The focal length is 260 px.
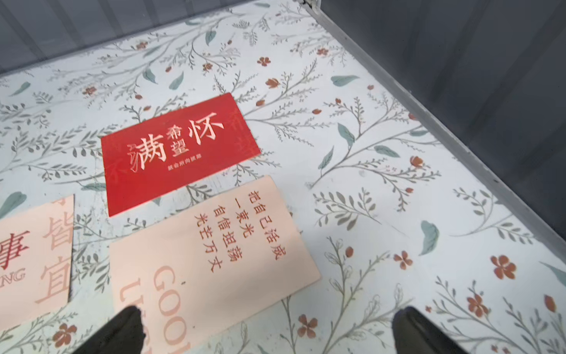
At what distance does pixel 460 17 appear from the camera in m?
0.256

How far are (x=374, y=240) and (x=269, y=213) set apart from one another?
3.36 inches

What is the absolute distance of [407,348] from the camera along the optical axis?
8.9cm

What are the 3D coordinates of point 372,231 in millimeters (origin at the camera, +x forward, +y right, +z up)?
(210, 70, -40)

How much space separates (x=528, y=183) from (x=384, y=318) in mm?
192

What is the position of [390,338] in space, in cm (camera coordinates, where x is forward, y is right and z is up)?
(17.3, 6.9, -9.7)

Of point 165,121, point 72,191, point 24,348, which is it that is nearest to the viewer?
point 24,348

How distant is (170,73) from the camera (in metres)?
0.312

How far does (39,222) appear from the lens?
0.216m

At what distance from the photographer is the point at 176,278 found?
0.192 metres

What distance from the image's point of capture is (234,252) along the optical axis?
0.661ft

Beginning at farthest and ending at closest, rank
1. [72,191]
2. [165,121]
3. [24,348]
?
[165,121] → [72,191] → [24,348]

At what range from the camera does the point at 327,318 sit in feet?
0.586

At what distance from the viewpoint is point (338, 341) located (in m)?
0.172

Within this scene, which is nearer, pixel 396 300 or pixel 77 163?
pixel 396 300

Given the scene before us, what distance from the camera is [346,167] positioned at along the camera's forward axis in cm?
24.2

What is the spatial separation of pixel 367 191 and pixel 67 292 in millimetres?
245

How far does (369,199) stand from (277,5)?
1.054ft

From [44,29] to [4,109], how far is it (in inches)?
4.80

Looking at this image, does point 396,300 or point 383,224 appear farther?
point 383,224

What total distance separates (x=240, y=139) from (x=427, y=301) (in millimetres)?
197

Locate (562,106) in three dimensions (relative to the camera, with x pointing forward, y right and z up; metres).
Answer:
(0.211, 0.217, 0.051)

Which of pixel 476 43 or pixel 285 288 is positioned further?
pixel 476 43
